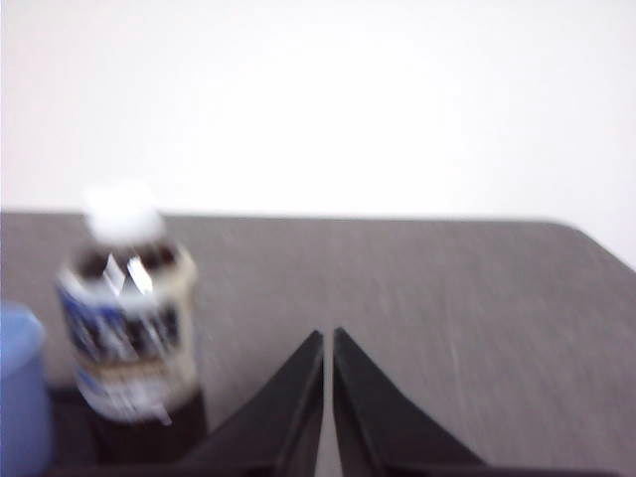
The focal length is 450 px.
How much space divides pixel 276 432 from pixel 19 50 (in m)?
0.786

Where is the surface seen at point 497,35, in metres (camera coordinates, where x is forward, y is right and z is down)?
(0.644, 0.245, -0.289)

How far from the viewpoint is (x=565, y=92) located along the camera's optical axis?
676mm

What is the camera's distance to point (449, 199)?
754mm

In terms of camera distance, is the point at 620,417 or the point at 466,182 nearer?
the point at 620,417

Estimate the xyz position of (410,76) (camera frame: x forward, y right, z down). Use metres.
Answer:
(0.671, 0.127, -0.241)

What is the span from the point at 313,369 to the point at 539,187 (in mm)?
742

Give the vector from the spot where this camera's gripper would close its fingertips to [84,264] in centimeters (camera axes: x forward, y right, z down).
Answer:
(9.0, -11.5, -1.6)

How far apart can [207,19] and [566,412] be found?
2.113ft

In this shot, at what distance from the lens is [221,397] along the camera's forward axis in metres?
0.378

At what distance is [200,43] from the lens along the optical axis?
0.653 m

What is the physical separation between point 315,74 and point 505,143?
1.037ft

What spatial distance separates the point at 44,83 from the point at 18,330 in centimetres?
53.2

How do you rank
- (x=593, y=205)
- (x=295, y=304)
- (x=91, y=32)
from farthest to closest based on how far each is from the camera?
(x=593, y=205) → (x=91, y=32) → (x=295, y=304)

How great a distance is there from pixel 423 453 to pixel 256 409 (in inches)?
1.20

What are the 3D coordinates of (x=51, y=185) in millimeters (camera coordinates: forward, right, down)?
(731, -446, -84)

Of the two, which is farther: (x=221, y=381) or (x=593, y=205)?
(x=593, y=205)

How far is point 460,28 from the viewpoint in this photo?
641 mm

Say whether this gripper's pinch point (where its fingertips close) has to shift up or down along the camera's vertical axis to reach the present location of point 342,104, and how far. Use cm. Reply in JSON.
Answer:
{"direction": "up", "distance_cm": 23.4}

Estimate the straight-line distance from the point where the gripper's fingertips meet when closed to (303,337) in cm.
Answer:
34.3

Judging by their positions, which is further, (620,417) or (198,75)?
(198,75)

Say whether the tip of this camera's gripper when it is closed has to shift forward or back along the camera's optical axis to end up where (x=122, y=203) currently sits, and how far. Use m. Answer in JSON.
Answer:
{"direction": "forward", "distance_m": 0.088}

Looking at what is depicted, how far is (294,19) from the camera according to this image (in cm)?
64.0

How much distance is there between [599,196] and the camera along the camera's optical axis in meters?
0.747

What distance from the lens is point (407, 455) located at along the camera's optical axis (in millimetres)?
68

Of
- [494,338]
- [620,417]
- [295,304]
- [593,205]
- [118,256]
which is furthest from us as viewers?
[593,205]

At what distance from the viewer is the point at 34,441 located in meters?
0.269
